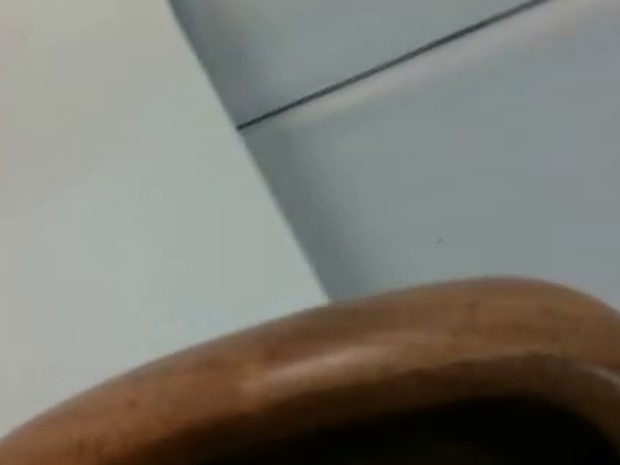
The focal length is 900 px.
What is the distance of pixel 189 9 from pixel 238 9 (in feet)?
0.115

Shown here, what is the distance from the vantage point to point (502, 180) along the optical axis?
519mm

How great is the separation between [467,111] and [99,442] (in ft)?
1.427

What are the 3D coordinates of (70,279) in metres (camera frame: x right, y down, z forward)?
(-0.121, 0.024, 0.451)

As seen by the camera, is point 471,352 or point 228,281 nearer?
point 471,352

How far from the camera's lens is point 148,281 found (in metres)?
0.486

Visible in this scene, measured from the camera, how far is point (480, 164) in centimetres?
52.0

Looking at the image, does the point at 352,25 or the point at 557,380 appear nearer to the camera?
the point at 557,380

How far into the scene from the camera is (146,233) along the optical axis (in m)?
0.492

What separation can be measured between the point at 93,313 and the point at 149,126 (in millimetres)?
116

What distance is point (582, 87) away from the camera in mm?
482

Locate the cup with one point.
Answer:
(307, 434)

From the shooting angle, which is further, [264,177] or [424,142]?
[264,177]

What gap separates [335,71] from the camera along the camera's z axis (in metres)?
0.534

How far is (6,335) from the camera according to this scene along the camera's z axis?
0.419 m

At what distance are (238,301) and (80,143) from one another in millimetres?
131

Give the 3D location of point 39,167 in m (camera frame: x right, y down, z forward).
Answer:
(-0.135, -0.032, 0.452)

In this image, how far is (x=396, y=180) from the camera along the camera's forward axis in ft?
1.814
